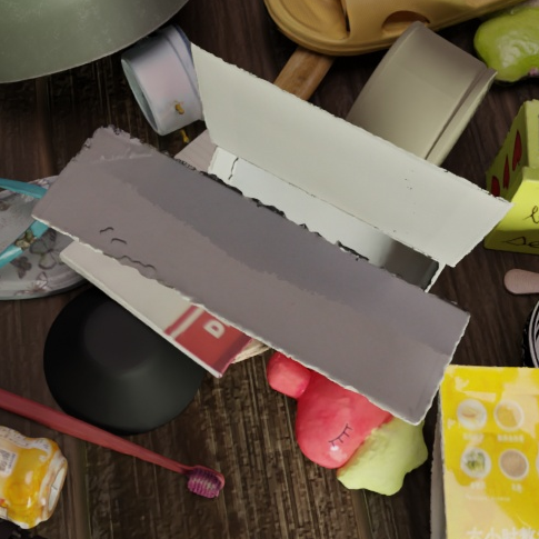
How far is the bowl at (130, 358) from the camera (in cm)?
75.4
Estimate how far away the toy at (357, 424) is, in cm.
74.3
